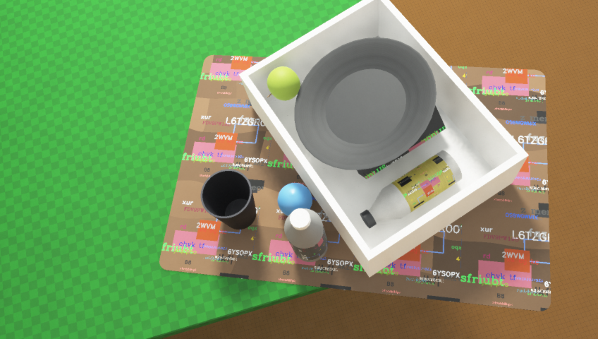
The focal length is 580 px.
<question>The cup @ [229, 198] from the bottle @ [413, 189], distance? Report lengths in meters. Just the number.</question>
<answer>0.327</answer>
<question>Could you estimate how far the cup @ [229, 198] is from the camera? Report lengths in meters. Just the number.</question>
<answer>1.055</answer>
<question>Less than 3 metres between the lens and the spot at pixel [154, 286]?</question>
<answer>yep</answer>
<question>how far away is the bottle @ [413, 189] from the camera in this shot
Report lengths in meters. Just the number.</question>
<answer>0.972</answer>
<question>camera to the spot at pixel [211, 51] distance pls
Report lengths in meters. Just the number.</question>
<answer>1.205</answer>
